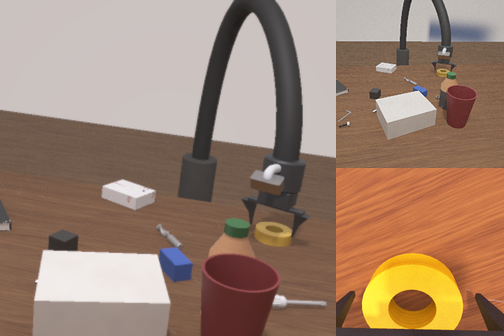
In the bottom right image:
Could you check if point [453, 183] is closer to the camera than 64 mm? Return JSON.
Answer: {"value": false}
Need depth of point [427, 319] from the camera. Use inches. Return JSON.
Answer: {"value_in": 4.8}
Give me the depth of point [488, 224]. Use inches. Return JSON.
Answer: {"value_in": 4.5}
